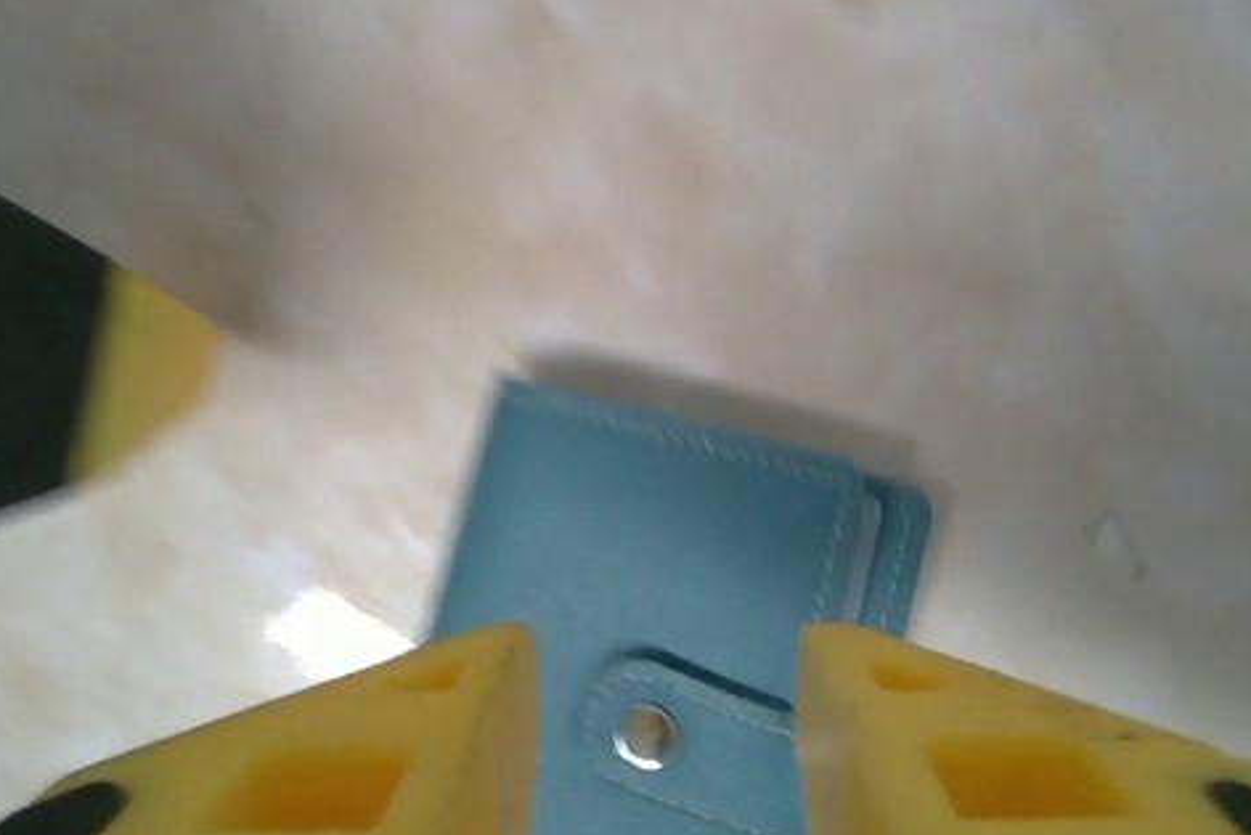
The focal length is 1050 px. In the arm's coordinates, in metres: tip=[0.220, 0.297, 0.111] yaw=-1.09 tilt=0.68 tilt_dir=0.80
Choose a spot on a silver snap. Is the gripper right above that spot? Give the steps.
Silver snap: pixel (648, 735)
Where the gripper would land: (791, 584)
Gap right in the picture ≈ -0.024 m
Gap up in the picture ≈ -0.025 m
Picture right, in the arm's axes = (cos(yaw), sin(yaw)) = (cos(-1.09), sin(-1.09)) = (0.462, -0.887)
Picture up, in the arm's axes = (-sin(yaw), cos(yaw)) = (0.887, 0.462)
Move = gap right × picture right + gap up × picture up = -0.024 × (0.462, -0.887) + (-0.025) × (0.887, 0.462) = (-0.033, 0.010) m
Target = tip + move = (0.220, 0.297) + (-0.033, 0.010) = (0.187, 0.307) m
Length of the move = √((-0.033)² + 0.010²) = 0.034 m
Lined up (within 0.02 m)? 0.034 ≥ 0.02, so no
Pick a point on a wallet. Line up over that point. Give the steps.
Wallet: pixel (666, 550)
Where the gripper would land: (791, 584)
Gap right in the picture ≈ -0.021 m
Gap up in the picture ≈ 0.007 m
Picture right, in the arm's axes = (cos(yaw), sin(yaw)) = (cos(-1.09), sin(-1.09)) = (0.462, -0.887)
Picture up, in the arm's axes = (-sin(yaw), cos(yaw)) = (0.887, 0.462)
Move = gap right × picture right + gap up × picture up = -0.021 × (0.462, -0.887) + 0.007 × (0.887, 0.462) = (-0.003, 0.022) m
Target = tip + move = (0.220, 0.297) + (-0.003, 0.022) = (0.217, 0.319) m
Length of the move = √((-0.003)² + 0.022²) = 0.022 m
Lined up already (within 0.02 m)? 0.022 ≥ 0.02, so no
